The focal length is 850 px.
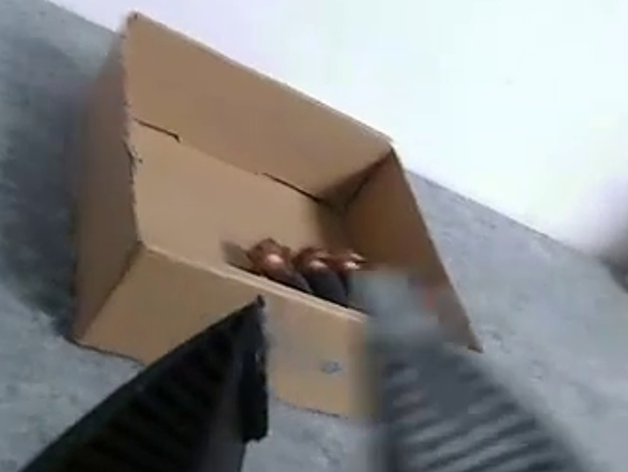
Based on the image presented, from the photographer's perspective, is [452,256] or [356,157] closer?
[356,157]

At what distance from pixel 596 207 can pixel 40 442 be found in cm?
48.4

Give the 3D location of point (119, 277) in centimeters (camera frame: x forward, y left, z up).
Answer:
(26.7, 6.1, -1.3)

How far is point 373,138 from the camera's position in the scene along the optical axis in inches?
17.00

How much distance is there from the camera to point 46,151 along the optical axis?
349mm

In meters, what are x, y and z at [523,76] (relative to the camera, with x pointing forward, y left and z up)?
(0.538, -0.134, 0.102)

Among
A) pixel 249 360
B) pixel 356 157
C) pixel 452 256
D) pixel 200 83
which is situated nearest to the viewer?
pixel 249 360

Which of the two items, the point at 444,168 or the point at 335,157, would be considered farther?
the point at 444,168

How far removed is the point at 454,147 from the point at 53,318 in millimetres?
342

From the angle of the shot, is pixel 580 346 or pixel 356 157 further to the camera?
pixel 580 346

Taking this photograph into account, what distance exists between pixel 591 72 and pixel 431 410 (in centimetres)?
48.7

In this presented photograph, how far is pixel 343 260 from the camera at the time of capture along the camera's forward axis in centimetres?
39.4

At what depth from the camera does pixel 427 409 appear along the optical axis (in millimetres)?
108

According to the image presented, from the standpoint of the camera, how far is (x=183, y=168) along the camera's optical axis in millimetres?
399

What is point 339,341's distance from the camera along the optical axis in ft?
1.015

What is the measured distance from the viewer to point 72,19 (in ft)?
1.443

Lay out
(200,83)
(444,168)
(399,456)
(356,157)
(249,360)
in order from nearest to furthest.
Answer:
(399,456), (249,360), (200,83), (356,157), (444,168)

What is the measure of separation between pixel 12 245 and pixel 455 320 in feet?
0.585

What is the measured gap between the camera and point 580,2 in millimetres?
512

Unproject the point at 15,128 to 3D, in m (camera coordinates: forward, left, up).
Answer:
(0.347, 0.122, 0.044)

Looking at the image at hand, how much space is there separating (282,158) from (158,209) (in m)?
0.089

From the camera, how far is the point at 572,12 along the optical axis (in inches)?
20.26

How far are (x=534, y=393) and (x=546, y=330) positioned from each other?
0.075m
